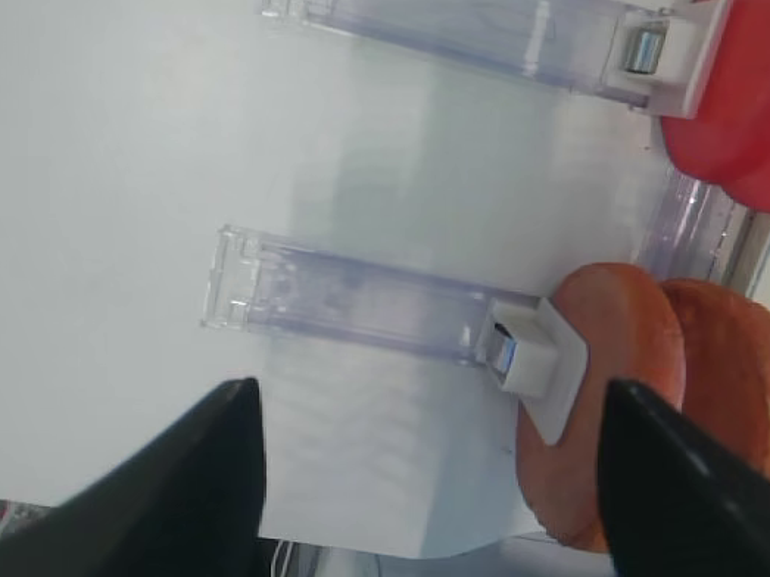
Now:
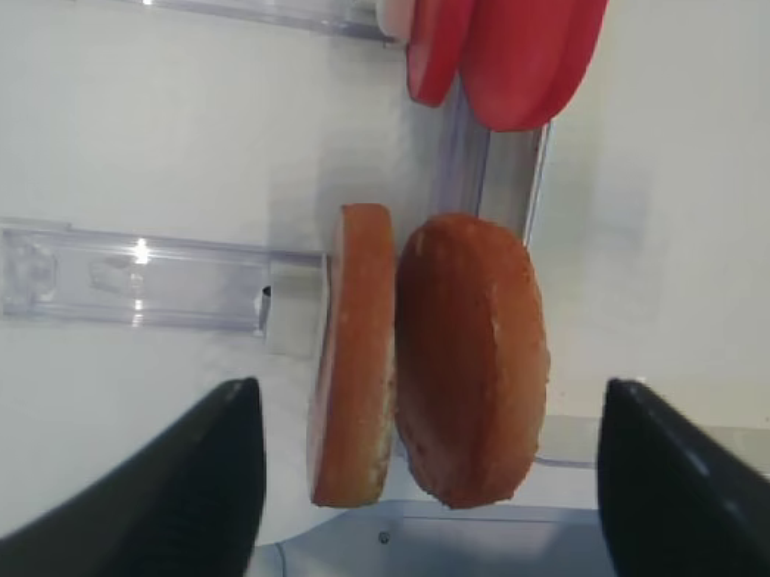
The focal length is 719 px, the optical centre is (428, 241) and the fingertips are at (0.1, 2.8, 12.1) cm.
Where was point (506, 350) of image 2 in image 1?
out of view
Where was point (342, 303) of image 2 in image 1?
[636, 366]
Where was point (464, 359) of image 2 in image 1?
[717, 427]
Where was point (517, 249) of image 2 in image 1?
out of view
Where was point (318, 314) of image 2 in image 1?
[560, 361]
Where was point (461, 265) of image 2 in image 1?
[722, 336]
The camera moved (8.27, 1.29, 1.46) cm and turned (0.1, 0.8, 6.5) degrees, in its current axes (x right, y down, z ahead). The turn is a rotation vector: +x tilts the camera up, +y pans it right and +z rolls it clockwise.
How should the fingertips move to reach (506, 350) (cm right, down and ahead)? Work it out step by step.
In image 1: out of view, so can't triangulate
Depth ≈ 19.6 cm
Right of the camera = (x − centre x) × depth / focal length = (506 − 428) × 19.6 / 719 = 2.1 cm
Down from the camera = (y − centre y) × depth / focal length = (350 − 241) × 19.6 / 719 = 3.0 cm
Offset = (right, down, depth) − fingertips = (2.1, 3.0, 19.6) − (0.1, 2.8, 12.1) = (2.0, 0.2, 7.5) cm
Between the fingers? no
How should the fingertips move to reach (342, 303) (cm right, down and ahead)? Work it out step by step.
In image 1: (636, 366)
Lens distortion: small
With the camera's turn undone = (636, 366) rotated by (-0.1, -0.8, -6.5) degrees = (638, 343)
Parallax in x = 638 − 342 = 296 px
Pixels from centre = 638 − 428 = 210 px
Depth = (focal length × move right − pixels from centre × move ahead) / parallax = (719 × 8.27 − 210 × 1.46) / 296 = (5946.13 − 306.6) / 296 = 5639.53 / 296 = 19.1 cm
Right of the camera = (x − centre x) × depth / focal length = (342 − 428) × 19.1 / 719 = -2.3 cm
Down from the camera = (y − centre y) × depth / focal length = (303 − 241) × 19.1 / 719 = 1.6 cm
Offset = (right, down, depth) − fingertips = (-2.3, 1.6, 19.1) − (0.1, 2.8, 12.1) = (-2.4, -1.2, 7.0) cm
Between the fingers? no
